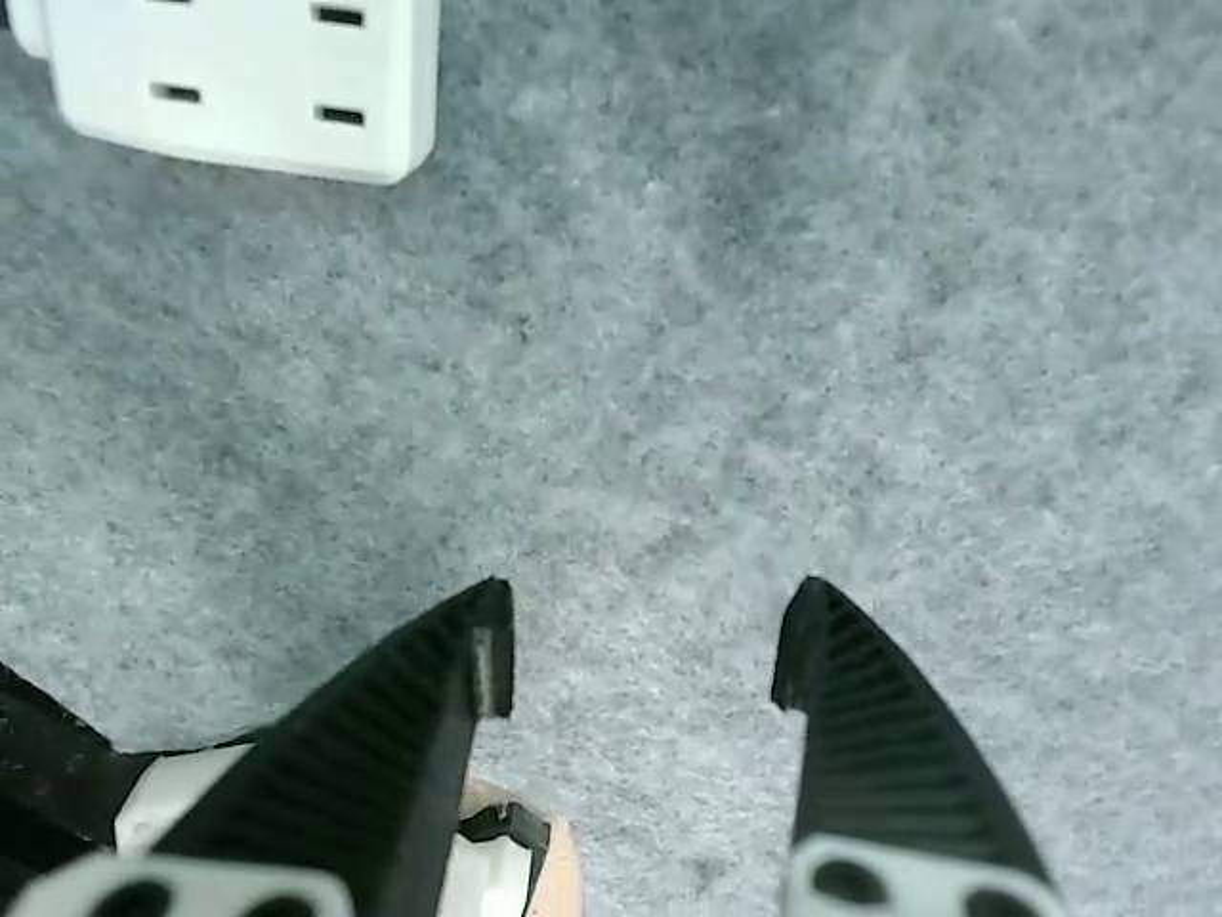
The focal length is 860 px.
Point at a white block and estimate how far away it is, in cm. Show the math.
Position in the image: (251, 79)
Edge pixels: (56, 92), (436, 92)
Apparent size = 436 − 56 = 380 px
Actual size ≈ 5.1 cm
Depth = focal length × actual size / apparent size = 860 × 5.1 / 380 = 11.5 cm
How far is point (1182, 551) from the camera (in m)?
0.17
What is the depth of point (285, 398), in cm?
16.4
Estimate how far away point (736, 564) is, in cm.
17.8
